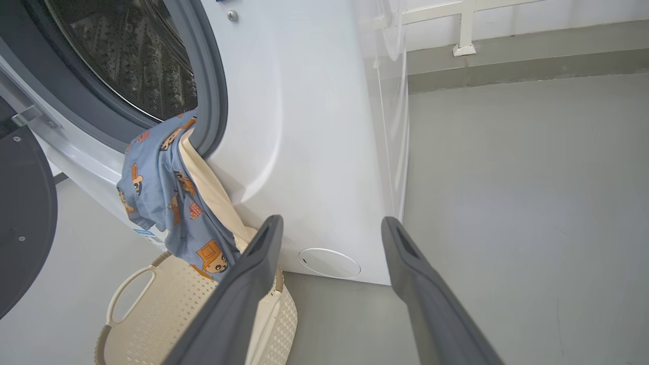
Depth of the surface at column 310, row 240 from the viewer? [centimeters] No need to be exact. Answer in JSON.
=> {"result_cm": 38}
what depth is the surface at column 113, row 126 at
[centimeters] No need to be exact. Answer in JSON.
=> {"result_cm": 38}
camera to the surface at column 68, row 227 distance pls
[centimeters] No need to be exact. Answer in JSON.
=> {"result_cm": 94}
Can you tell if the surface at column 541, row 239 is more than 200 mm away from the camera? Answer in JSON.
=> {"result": true}
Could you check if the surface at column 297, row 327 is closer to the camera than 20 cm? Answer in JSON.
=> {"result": false}
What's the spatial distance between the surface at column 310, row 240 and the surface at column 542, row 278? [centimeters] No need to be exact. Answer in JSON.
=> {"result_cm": 37}
